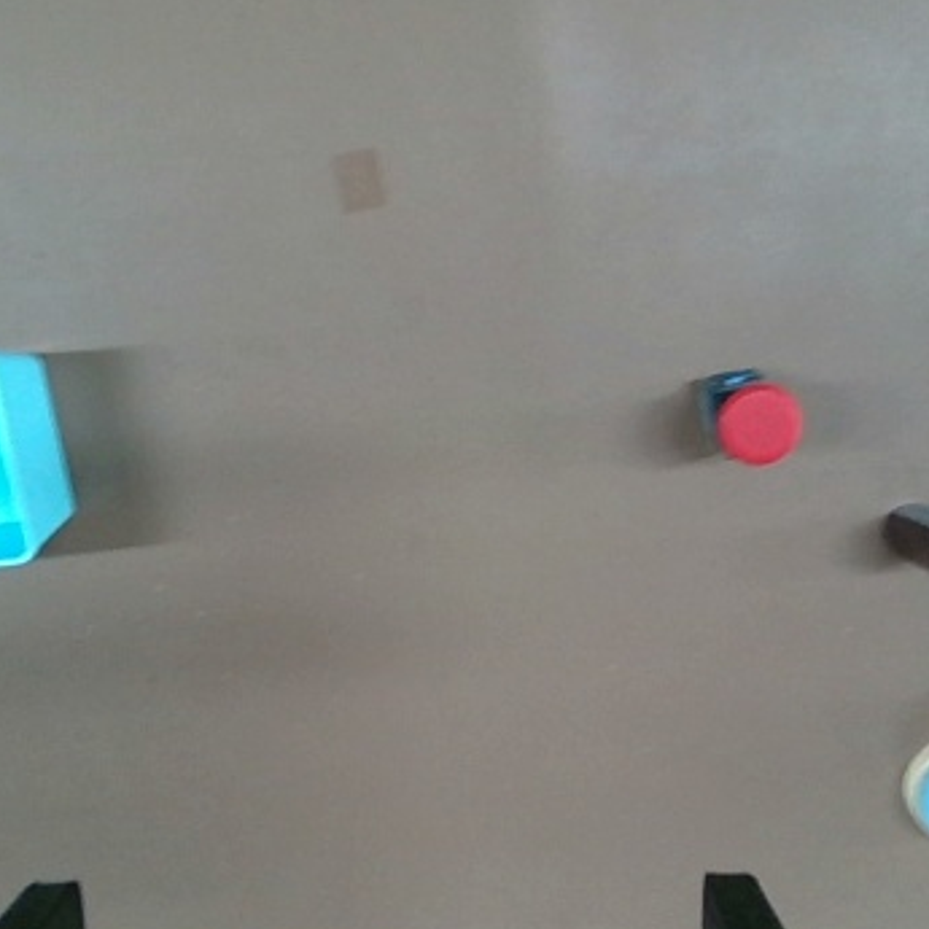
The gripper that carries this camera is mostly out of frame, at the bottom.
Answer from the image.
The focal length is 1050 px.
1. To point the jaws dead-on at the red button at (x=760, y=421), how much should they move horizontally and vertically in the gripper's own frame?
right by 14.5 centimetres and up by 7.4 centimetres
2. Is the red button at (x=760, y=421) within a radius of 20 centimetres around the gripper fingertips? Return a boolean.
false
